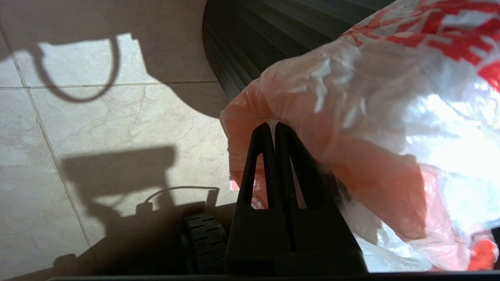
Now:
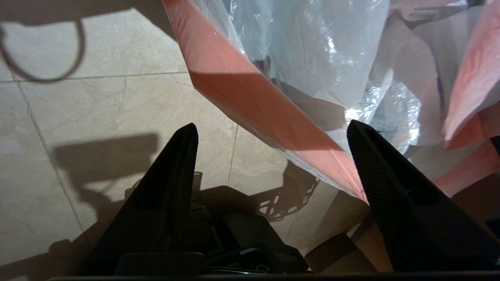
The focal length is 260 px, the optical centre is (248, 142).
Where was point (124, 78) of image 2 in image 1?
[143, 86]
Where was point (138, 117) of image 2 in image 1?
[155, 128]
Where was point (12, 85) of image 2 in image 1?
[21, 92]
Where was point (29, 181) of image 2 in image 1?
[35, 194]
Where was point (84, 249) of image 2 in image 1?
[90, 264]
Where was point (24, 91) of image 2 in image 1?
[34, 98]
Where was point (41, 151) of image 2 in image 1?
[50, 162]
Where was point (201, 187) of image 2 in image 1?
[217, 204]
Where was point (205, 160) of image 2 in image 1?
[223, 175]
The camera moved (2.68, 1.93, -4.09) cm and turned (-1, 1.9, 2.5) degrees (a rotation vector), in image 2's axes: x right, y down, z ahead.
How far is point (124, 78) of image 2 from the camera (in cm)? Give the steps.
In image 1: (143, 86)
Lens distortion: small
Without the rotation = (143, 86) rotated by (1, -1.9, -2.5) degrees = (130, 85)
Shift in y = 85 - 78 = 7 px, too small to triangulate
Depth ≈ 35.6 cm
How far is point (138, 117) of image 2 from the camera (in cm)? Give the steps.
In image 1: (155, 128)
Lens distortion: small
Without the rotation = (155, 128) rotated by (1, -1.9, -2.5) degrees = (144, 128)
Shift in y = 128 - 117 = 11 px
Pixels from centre = 128 - 142 = -14 px
Depth = (focal length × move down - pixels from centre × move ahead) / shift = (260 × 1.93 - (-14) × (-4.09)) / 11 = (501.8 - 57.26) / 11 = 444.54 / 11 = 40.4 cm
